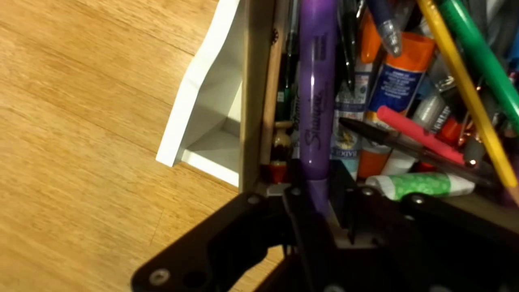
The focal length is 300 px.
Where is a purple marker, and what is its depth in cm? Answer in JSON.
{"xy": [318, 33], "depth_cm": 14.1}
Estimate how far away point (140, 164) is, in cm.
79.8
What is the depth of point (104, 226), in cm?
86.4
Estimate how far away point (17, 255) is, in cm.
94.1
